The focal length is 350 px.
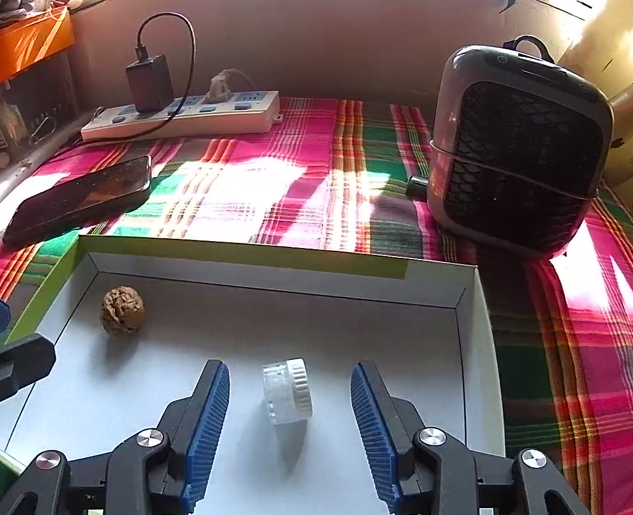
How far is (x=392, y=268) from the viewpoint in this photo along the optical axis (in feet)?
0.585

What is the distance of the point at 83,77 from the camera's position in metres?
0.470

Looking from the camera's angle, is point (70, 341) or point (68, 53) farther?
point (68, 53)

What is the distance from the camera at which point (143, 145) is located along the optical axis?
14.23 inches

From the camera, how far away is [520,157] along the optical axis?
179mm

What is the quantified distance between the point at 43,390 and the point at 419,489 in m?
0.201

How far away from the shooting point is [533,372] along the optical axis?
0.166 meters

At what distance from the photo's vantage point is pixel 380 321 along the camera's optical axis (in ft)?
0.619

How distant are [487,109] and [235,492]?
23.4 centimetres

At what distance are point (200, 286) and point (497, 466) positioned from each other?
183mm

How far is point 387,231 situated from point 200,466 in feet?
0.657

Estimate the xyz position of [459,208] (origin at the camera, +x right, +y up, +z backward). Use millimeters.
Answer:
(95, 33, -219)

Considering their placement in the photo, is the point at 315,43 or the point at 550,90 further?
the point at 315,43

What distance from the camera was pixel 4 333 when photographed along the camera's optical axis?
17.2 centimetres

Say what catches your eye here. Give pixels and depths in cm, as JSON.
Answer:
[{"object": "small heater", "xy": [516, 149], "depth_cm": 17.8}, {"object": "white ribbed cap", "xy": [287, 391], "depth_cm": 13.3}, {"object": "tray", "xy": [479, 356], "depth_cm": 15.0}]

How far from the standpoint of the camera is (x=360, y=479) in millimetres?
130

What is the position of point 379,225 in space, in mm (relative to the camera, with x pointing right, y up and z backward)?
(44, 22, -246)

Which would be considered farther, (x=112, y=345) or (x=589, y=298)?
(x=589, y=298)
